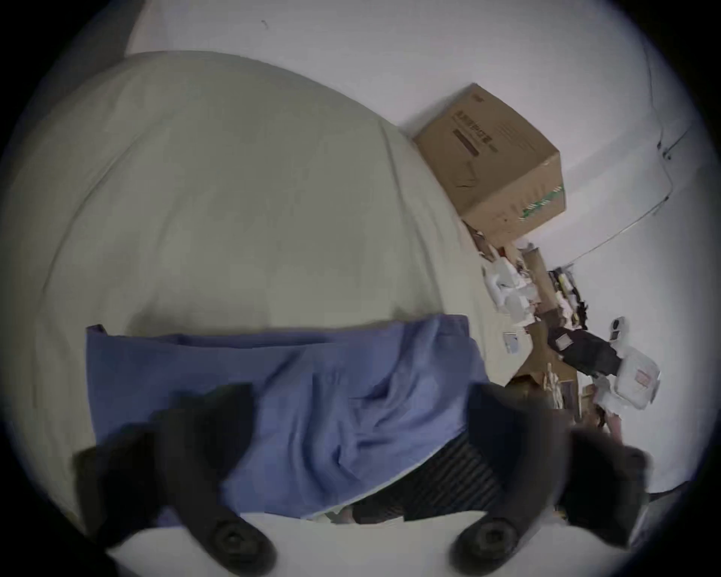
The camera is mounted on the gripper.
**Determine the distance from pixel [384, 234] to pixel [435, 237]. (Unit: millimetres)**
196 mm

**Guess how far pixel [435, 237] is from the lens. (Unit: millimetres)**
474 mm

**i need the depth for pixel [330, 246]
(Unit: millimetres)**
257 mm

